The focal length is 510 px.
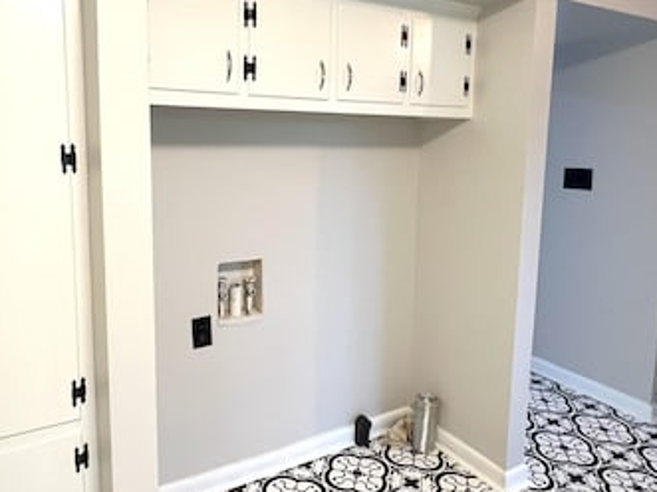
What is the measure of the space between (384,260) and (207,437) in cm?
120

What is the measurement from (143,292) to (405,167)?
1625 millimetres

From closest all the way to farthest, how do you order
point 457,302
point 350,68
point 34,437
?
point 34,437 → point 350,68 → point 457,302

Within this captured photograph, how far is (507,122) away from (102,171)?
1713 mm

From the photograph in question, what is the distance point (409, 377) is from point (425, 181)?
1.11 meters

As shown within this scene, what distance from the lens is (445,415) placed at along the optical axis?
9.04 ft

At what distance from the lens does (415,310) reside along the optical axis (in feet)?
9.31

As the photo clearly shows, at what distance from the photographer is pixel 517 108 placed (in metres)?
2.19

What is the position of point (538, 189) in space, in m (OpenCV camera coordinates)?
(0.90, -0.26, 2.25)

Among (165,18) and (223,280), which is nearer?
(165,18)

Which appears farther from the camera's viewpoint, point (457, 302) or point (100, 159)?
point (457, 302)

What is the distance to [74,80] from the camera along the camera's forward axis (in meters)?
1.40

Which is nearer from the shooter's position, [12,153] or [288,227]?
[12,153]

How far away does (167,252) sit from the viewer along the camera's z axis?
2.04 meters

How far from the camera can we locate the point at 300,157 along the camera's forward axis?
230 cm

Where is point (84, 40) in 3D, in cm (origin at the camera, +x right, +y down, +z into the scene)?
(-71, -60, 137)

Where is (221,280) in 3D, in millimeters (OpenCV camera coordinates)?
(-484, 142, 2233)

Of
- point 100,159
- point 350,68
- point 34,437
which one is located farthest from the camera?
point 350,68

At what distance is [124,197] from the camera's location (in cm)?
132

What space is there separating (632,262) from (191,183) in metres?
2.60

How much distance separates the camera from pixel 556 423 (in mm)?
3071

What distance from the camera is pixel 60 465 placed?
162 centimetres

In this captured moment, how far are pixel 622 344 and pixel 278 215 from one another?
231 cm
